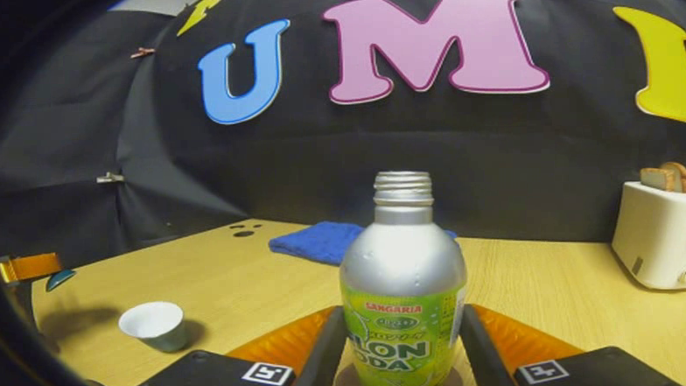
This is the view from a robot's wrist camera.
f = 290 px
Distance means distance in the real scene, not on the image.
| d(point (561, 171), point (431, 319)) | 17.0 in |
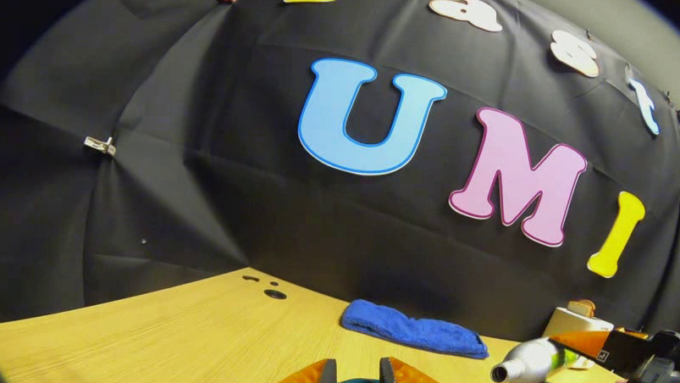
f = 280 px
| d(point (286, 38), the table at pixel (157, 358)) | 33.7 in |
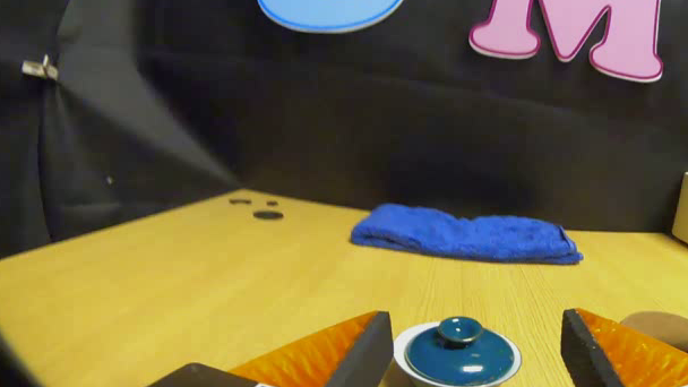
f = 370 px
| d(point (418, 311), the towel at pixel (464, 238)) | 8.6 in |
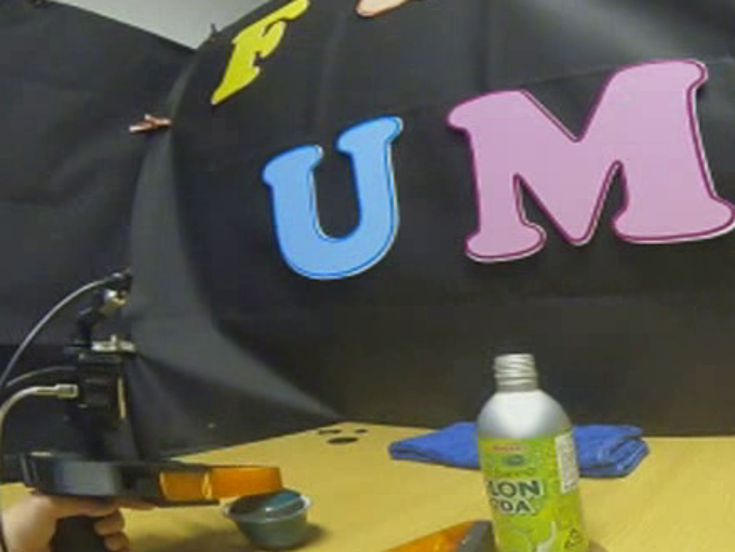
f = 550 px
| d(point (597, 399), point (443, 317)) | 11.0 in |
